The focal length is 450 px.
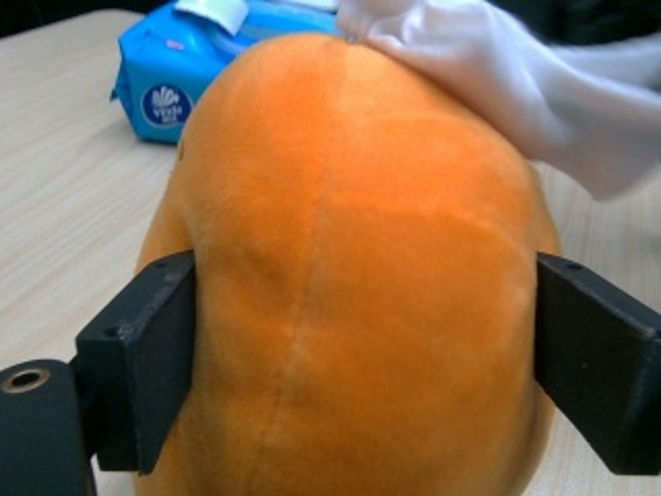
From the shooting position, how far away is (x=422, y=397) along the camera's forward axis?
0.225ft

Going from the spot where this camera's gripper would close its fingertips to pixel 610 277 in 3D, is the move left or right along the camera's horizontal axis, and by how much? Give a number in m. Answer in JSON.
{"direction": "right", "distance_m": 0.140}

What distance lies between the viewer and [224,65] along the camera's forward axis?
27.3 cm

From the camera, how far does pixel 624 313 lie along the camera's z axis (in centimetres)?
7.0

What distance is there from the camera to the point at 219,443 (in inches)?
2.88

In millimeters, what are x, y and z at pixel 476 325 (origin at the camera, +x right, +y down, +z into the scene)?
(23, 12, 72)

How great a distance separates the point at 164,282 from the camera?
0.08 metres

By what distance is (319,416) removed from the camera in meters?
0.07

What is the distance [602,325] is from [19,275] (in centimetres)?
23.8

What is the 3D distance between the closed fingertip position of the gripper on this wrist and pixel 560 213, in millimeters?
213

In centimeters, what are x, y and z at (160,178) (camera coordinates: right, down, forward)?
(-10.7, -4.3, 27.8)

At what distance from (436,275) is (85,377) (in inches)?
2.12

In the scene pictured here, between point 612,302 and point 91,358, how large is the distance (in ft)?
0.26

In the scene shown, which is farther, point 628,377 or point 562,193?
point 562,193

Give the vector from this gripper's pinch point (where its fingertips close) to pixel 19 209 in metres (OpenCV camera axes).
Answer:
(-0.183, -0.029, 0.134)

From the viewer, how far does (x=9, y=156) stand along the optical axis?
288mm

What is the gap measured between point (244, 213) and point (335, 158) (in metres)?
0.02

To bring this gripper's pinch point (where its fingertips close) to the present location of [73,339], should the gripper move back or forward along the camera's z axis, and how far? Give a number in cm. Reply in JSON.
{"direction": "forward", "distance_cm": 7.3}

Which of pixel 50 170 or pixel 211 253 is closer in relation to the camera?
pixel 211 253

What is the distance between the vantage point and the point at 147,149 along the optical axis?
0.30 metres

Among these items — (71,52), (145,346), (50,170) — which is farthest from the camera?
(71,52)

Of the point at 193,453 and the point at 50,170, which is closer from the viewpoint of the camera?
the point at 193,453

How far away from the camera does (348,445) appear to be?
0.220 feet

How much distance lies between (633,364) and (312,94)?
0.07 metres

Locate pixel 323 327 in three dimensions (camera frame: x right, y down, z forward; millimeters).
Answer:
(-1, 12, 70)

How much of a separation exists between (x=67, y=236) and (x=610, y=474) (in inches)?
10.44

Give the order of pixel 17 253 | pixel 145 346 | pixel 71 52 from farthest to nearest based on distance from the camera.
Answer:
pixel 71 52, pixel 17 253, pixel 145 346
